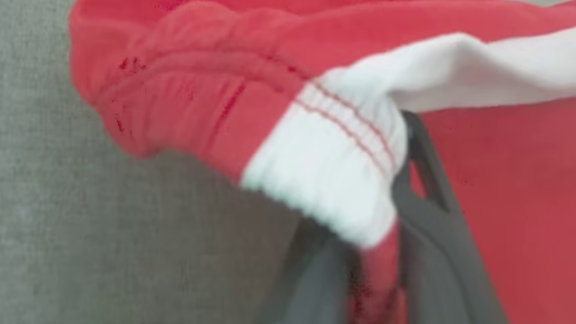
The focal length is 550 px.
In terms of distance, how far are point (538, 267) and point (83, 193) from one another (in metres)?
0.154

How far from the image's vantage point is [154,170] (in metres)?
0.185

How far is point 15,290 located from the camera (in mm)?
153

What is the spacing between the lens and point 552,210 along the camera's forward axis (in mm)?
193

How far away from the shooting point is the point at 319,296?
2.75 inches

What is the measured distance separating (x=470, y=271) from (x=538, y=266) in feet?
0.456

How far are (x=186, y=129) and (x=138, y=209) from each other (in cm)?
9.2

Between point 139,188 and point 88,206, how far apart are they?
0.016 meters

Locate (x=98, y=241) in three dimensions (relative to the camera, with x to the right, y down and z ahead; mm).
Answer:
(-53, 22, 167)

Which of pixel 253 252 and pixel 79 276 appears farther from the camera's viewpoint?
pixel 253 252

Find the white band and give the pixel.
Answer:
(328, 157)

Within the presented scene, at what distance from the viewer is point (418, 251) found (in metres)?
0.074

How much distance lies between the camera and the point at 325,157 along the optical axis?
0.265 ft

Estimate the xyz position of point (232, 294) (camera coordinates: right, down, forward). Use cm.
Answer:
(-1.6, 4.0, 17.4)

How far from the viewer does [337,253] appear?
2.99 inches

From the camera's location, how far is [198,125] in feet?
0.292
